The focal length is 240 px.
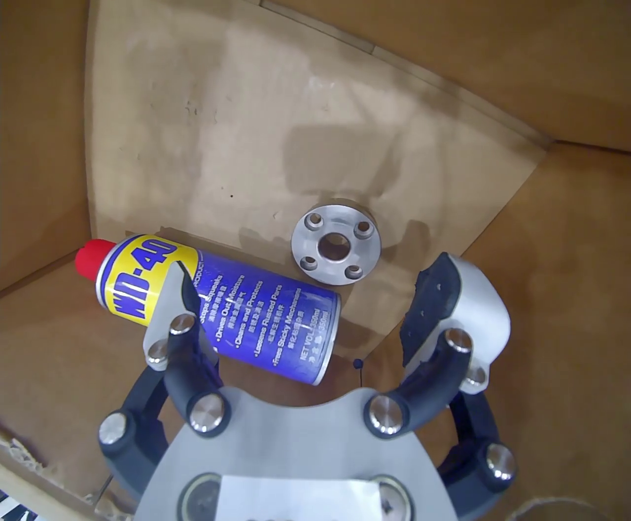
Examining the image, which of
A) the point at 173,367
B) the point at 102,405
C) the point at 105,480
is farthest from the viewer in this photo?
the point at 102,405

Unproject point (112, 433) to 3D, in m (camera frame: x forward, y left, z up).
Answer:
(0.062, 0.056, -0.052)

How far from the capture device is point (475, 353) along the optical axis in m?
0.076

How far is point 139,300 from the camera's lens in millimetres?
144

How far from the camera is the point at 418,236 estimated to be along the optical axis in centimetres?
15.8

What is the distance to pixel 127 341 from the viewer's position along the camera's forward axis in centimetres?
16.4

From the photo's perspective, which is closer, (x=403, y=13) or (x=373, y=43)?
(x=403, y=13)

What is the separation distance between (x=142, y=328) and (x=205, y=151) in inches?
5.55

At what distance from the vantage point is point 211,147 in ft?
0.510

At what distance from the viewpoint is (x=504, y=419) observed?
8.6cm

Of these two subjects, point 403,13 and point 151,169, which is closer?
point 403,13

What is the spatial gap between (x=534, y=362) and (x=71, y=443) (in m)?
0.224

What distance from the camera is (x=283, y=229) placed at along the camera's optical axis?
174mm

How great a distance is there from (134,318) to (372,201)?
0.574 feet

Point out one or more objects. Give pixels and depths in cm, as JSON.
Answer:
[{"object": "flange", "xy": [336, 247], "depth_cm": 15.5}]

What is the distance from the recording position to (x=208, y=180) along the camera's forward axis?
0.167m

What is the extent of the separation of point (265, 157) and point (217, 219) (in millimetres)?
63

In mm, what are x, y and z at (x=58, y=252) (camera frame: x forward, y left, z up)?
(186, 211, 0)
